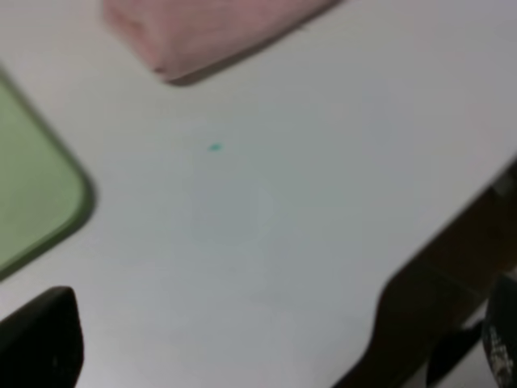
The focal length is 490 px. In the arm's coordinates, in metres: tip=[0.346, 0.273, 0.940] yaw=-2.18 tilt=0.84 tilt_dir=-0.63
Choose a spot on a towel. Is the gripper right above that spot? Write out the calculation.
Towel: at (180, 36)
Where the gripper would land: (263, 379)
Offset right in the image ≈ -0.060 m
Offset up in the image ≈ 0.243 m
Image right, in the arm's axes = (cos(yaw), sin(yaw)) = (cos(-2.18), sin(-2.18)) = (-0.572, -0.820)
Image up, in the arm's axes = (-sin(yaw), cos(yaw)) = (0.820, -0.572)
Move = offset right × image right + offset up × image up = -0.060 × (-0.572, -0.820) + 0.243 × (0.820, -0.572) = (0.234, -0.090) m
Goal = tip + move = (0.346, 0.273) + (0.234, -0.090) = (0.580, 0.183) m
Length of the move = √(0.234² + (-0.090)²) = 0.251 m
Lined up (within 0.02 m)? 0.251 ≥ 0.02, so no
